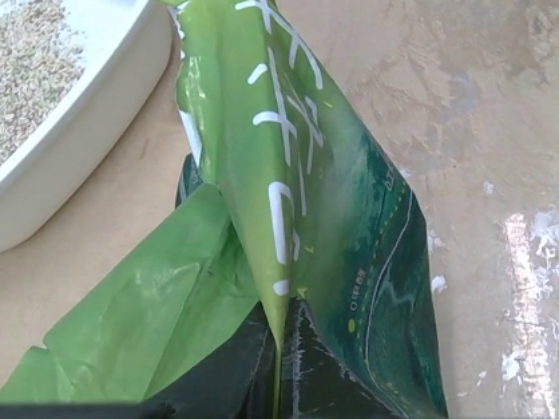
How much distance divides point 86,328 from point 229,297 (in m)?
0.04

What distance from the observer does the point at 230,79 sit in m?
0.15

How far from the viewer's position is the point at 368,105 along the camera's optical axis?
1.197 ft

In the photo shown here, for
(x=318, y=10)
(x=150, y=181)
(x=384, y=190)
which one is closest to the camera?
(x=384, y=190)

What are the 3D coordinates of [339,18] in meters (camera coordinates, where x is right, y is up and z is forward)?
(0.046, 0.148, 0.405)

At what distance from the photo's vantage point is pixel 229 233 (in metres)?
0.17

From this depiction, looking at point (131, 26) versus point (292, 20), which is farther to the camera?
point (292, 20)

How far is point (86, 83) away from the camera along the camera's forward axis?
0.33m

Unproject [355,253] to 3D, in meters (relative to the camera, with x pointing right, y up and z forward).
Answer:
(0.025, -0.015, 0.174)

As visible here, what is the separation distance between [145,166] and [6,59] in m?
0.19

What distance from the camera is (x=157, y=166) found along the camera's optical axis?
0.39m

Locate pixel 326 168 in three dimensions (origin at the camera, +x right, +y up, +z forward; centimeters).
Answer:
(1.5, 1.3, 16.6)

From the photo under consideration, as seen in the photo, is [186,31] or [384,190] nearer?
[186,31]

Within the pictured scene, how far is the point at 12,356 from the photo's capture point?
1.142ft

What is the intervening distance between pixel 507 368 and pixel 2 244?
0.33 m

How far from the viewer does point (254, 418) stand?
74 millimetres

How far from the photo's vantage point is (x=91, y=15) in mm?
470

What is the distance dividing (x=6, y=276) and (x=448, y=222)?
12.02 inches

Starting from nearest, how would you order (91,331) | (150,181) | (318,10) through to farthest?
(91,331) → (150,181) → (318,10)

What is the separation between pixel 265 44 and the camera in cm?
15.2

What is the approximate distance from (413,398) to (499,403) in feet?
0.34

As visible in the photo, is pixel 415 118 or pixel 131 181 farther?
pixel 131 181

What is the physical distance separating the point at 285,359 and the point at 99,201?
316 mm
